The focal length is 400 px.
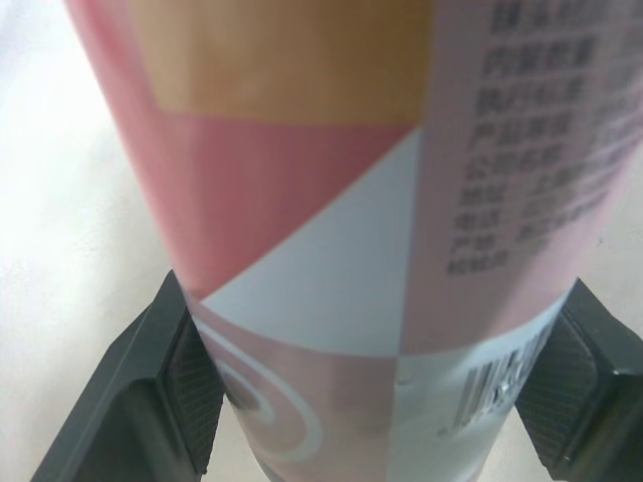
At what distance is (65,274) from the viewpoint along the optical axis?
0.121 metres

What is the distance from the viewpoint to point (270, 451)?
0.223ft

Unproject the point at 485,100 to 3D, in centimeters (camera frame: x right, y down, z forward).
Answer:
(1.8, -1.5, 4.2)

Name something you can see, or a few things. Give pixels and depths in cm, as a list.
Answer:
- held tube (333, 200): 4.8 cm

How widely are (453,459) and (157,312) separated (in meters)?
0.054

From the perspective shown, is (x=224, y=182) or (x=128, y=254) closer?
(x=224, y=182)

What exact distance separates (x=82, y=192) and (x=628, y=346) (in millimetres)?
145

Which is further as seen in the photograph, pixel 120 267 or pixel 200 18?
pixel 120 267

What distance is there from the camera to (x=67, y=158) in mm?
132

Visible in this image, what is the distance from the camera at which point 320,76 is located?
0.041 m

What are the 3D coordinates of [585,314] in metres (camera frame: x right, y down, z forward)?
(0.042, 0.012, 0.063)

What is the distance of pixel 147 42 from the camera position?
45mm

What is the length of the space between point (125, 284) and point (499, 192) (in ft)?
0.355

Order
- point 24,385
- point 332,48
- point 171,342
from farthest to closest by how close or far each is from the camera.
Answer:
point 24,385, point 171,342, point 332,48

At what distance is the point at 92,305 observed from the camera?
0.117 metres

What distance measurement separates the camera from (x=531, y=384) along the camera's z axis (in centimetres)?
6.8

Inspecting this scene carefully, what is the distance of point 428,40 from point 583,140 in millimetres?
24

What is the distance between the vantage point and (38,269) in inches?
4.85
